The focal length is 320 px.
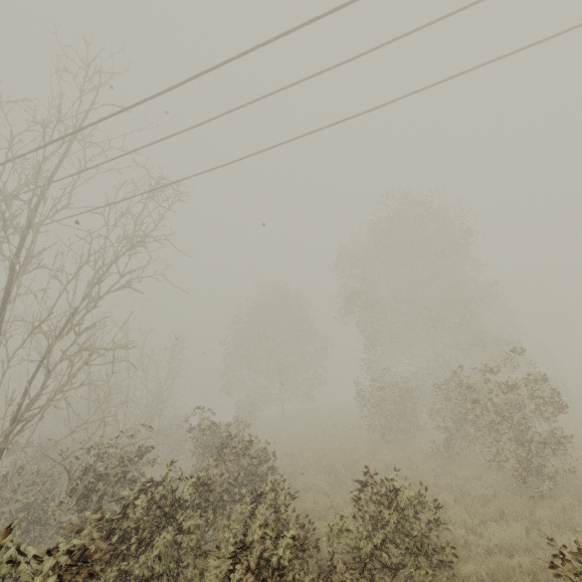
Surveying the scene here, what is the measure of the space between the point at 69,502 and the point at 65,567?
4.13 m

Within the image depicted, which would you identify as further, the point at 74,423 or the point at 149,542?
the point at 74,423

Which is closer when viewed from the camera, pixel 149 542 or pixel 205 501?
pixel 149 542

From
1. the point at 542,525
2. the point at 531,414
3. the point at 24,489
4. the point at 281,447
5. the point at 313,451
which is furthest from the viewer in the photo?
the point at 281,447

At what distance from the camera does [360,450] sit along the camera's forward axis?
54.9 feet

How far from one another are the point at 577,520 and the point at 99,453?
38.2ft

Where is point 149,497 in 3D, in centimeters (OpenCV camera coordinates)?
(-290, 423, 674)

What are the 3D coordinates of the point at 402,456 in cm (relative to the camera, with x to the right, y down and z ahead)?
(547, 810, 1588)

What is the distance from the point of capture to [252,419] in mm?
32145

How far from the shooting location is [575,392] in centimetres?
2688

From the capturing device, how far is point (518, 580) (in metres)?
6.37

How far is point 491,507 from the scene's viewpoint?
928 cm

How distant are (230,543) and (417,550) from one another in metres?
3.13

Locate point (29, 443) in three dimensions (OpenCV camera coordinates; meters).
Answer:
(-14.49, 8.49, 18.22)

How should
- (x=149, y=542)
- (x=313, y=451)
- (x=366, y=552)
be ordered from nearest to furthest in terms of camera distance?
(x=366, y=552) → (x=149, y=542) → (x=313, y=451)

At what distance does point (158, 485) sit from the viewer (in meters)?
7.09

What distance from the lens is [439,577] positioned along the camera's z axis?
20.0 ft

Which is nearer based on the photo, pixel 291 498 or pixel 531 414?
pixel 291 498

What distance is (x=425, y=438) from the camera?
59.2 ft

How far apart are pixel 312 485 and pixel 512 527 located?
24.0ft

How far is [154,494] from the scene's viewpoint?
677 centimetres
